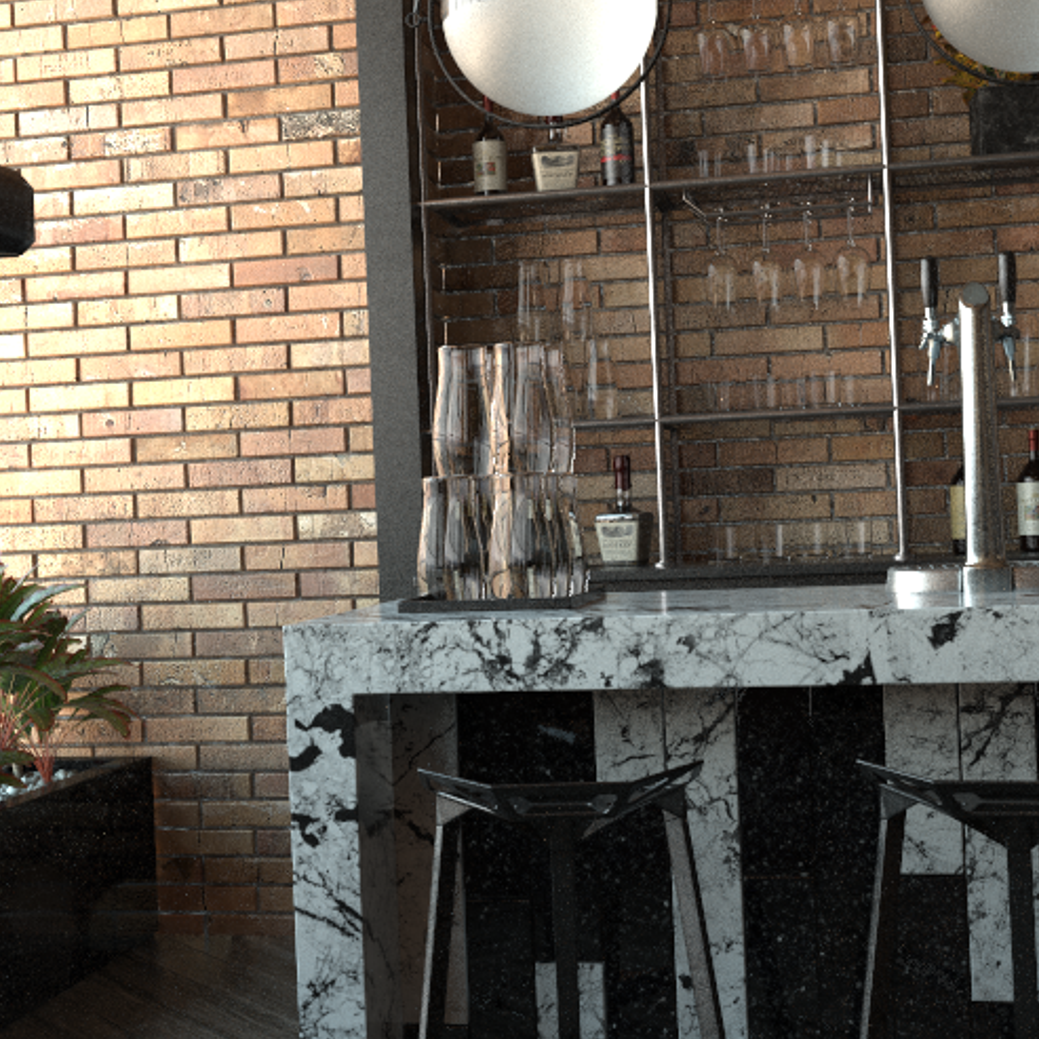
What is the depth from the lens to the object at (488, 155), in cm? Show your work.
Edge pixels: (490, 102), (490, 196)
Actual size parallel to the image plane ≈ 24.2 cm
Size in the image = 196 - 102 = 94 px
Focal length ≈ 1870 px
Depth = focal length · actual size / size in the image = 1870 · 24.2 / 94 = 481.4 cm
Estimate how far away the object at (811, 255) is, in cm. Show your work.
Edge pixels: (810, 204), (810, 306)
Actual size parallel to the image plane ≈ 24.7 cm
Size in the image = 306 - 204 = 102 px
Depth = focal length · actual size / size in the image = 1870 · 24.7 / 102 = 452.8 cm
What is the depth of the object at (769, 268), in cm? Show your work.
Edge pixels: (767, 211), (770, 322)
Actual size parallel to the image plane ≈ 28.1 cm
Size in the image = √((770 - 767)² + (322 - 211)²) = 111 px
Depth = focal length · actual size / size in the image = 1870 · 28.1 / 111 = 473.4 cm
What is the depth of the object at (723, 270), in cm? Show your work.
Edge pixels: (724, 217), (719, 307)
Actual size parallel to the image plane ≈ 22.8 cm
Size in the image = √((724 - 719)² + (307 - 217)²) = 90 px
Depth = focal length · actual size / size in the image = 1870 · 22.8 / 90 = 473.7 cm
